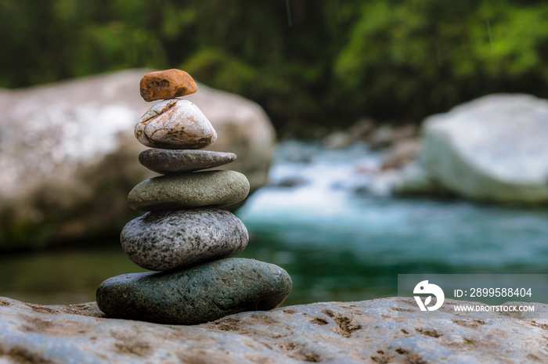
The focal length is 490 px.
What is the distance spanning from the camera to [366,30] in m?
16.3

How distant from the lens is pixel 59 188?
524 centimetres

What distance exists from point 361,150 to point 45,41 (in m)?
13.4

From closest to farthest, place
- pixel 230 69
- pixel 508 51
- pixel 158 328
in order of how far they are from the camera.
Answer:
pixel 158 328
pixel 508 51
pixel 230 69

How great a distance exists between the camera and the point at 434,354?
179 centimetres

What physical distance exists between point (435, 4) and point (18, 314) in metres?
15.7

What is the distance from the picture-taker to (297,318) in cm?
217

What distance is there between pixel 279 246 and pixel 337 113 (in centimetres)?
1192

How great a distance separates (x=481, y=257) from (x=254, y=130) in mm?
3099

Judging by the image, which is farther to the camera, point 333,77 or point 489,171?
point 333,77

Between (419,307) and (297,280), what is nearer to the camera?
(419,307)

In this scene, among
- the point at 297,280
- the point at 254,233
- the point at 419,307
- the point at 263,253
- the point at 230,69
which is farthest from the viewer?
the point at 230,69

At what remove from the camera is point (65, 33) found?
59.4ft

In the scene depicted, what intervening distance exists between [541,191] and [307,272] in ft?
15.6

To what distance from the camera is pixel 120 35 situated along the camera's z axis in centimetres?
1805

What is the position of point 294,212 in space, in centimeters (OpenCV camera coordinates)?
(37, 55, 870)

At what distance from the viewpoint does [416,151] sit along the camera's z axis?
1120 cm

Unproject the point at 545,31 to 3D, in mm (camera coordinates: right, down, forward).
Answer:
(7376, -4087, 13227)

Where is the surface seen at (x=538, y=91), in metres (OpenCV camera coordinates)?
(7.42, -2.53, 13.66)

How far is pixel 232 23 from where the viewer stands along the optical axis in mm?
18641

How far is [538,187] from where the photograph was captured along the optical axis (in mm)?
7707

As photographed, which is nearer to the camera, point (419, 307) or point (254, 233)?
point (419, 307)

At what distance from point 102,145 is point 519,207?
21.0 ft
